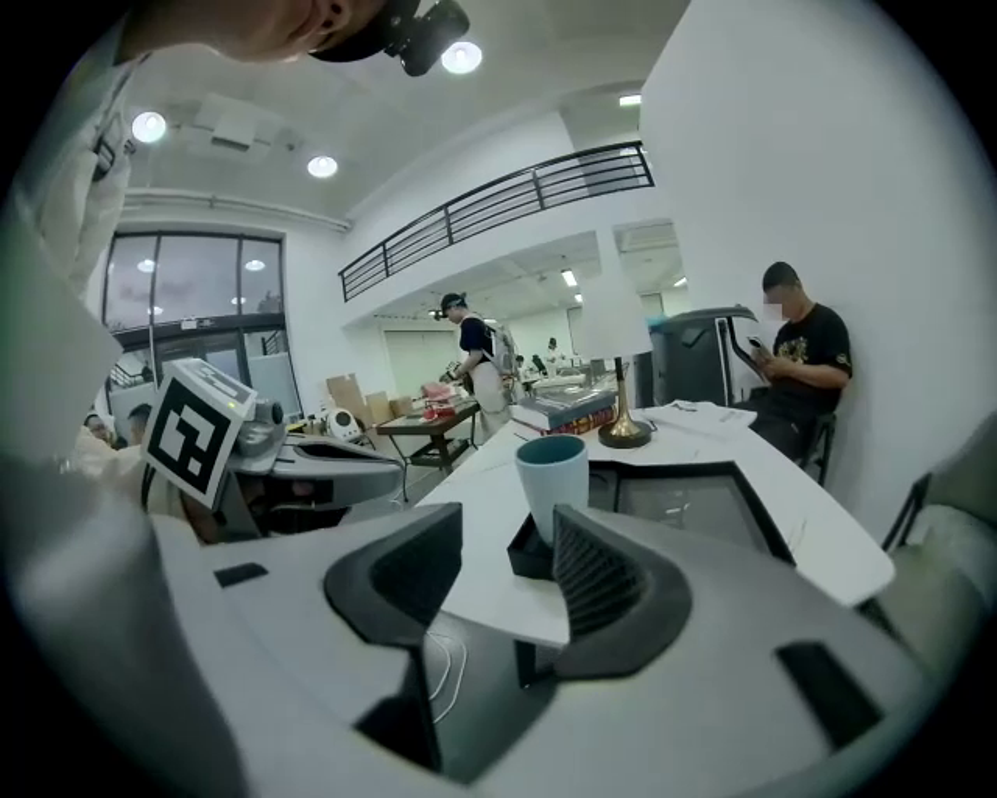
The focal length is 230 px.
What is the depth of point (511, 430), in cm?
76.0
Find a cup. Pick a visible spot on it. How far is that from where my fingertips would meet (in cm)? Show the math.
Where the fingertips would meet: at (487, 505), depth ≈ 10.7 cm
Cup: at (563, 452), depth ≈ 27.3 cm
Ahead = object depth − fingertip depth = 27.3 − 10.7 = 16.6 cm
Right of the fingertips ≈ 8.0 cm
Down from the fingertips ≈ 1.7 cm
Straight-line distance = √(ahead² + right² + down²) = √(16.6² + 8.0² + 1.7²) = 18.5 cm
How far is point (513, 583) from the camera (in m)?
0.226
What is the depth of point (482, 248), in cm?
303.4
